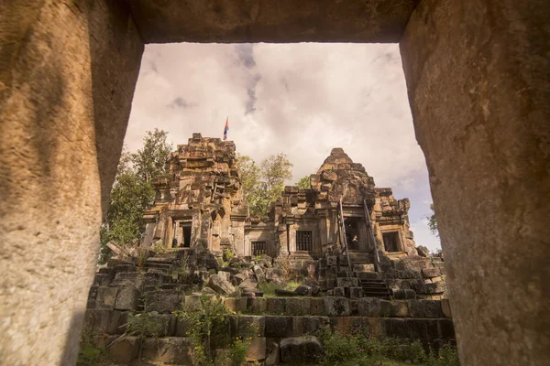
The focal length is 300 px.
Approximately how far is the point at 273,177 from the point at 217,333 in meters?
26.9

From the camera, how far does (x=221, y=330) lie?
5891mm

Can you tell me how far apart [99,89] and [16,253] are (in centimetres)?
95

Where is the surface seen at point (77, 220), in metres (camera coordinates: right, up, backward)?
(-0.95, -0.18, -1.42)

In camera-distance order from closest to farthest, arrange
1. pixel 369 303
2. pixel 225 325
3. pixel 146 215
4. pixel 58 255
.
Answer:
1. pixel 58 255
2. pixel 225 325
3. pixel 369 303
4. pixel 146 215

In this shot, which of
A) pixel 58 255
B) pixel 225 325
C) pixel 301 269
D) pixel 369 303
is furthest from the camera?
pixel 301 269

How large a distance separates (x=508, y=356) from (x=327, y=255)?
47.8ft

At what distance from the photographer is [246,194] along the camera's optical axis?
30656 mm

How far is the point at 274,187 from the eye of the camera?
3136 cm

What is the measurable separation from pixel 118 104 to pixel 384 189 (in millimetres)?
20155

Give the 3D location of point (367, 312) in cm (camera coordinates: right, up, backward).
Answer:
(221, -311, -713)

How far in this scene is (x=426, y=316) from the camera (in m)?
7.04

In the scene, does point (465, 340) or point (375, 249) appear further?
point (375, 249)

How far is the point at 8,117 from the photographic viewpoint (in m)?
1.10

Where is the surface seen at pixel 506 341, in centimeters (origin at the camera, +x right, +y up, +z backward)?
(83, -57, -107)

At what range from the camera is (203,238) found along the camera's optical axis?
15.6 metres

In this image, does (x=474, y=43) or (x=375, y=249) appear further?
(x=375, y=249)

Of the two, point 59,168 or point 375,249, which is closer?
point 59,168

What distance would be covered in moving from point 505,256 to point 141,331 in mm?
6153

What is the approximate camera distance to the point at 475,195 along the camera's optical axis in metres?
1.26

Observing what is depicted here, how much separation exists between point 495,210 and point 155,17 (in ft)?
7.16

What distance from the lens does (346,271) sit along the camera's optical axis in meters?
12.5

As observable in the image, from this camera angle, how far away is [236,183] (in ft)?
68.4
